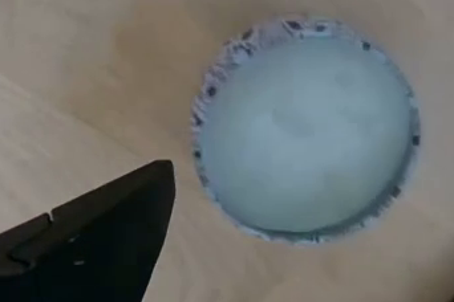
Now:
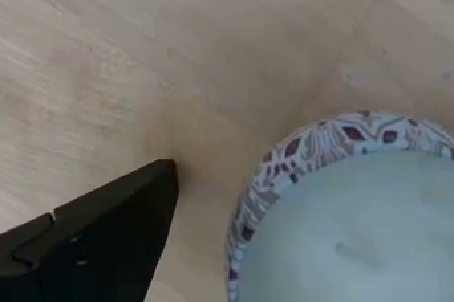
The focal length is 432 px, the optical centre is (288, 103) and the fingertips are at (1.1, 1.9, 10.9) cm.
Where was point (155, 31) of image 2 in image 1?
out of view
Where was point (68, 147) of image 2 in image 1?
[51, 31]
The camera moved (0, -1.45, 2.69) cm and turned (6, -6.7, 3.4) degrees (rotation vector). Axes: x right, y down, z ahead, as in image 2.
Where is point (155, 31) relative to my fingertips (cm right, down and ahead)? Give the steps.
Same point in image 1: out of view, so can't triangulate
Estimated depth ≈ 10.1 cm
Right of the camera = (x - centre x) · depth / focal length = (155 - 288) · 10.1 / 432 = -3.1 cm
Down from the camera = (y - centre y) · depth / focal length = (31 - 103) · 10.1 / 432 = -1.7 cm
From the fingertips = (right, down, depth) - fingertips = (-3.1, -1.7, 10.1) - (1.1, 1.9, 10.9) = (-4.2, -3.6, -0.8) cm
Between the fingers? no
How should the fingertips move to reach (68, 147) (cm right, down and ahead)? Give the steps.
Same point in image 1: (51, 31)
Lens distortion: small
With the camera's turn undone = (51, 31) rotated by (-6, 6.7, -3.4) degrees = (113, 91)
Parallax in y = 91 - 147 = -56 px
Pixels from centre = 91 - 103 = -12 px
Depth = (focal length · move down - pixels from centre · move ahead) / parallax = (432 · (-1.45) - (-12) · 2.69) / (-56) = (-626.4 - (-32.28)) / (-56) = -594.12 / (-56) = 10.6 cm
Right of the camera = (x - centre x) · depth / focal length = (68 - 288) · 10.6 / 432 = -5.4 cm
Down from the camera = (y - centre y) · depth / focal length = (147 - 103) · 10.6 / 432 = 1.1 cm
From the fingertips = (right, down, depth) - fingertips = (-5.4, 1.1, 10.6) - (1.1, 1.9, 10.9) = (-6.5, -0.8, -0.3) cm
Between the fingers? no
